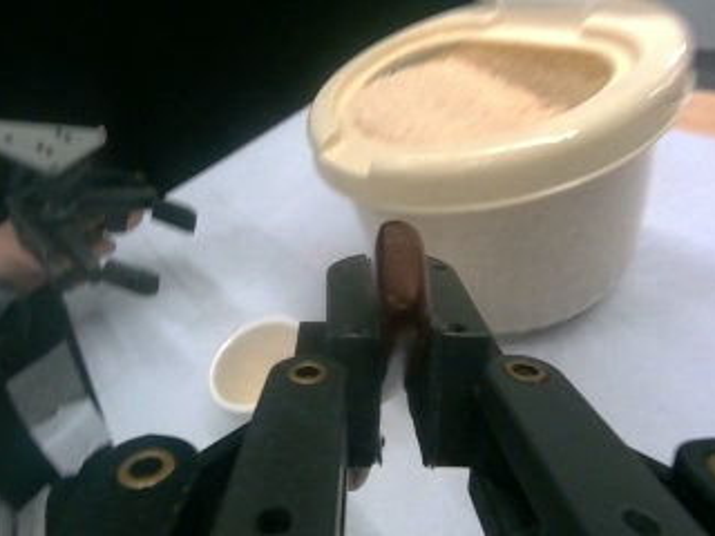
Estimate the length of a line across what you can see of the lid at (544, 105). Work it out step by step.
Real size ≈ 18.4 cm
Edges: (311, 113), (681, 101)
Size in pixels = √((681 - 311)² + (113 - 101)²) = 370 px
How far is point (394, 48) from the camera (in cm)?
32.8
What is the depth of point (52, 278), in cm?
34.5
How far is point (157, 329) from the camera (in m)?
0.434
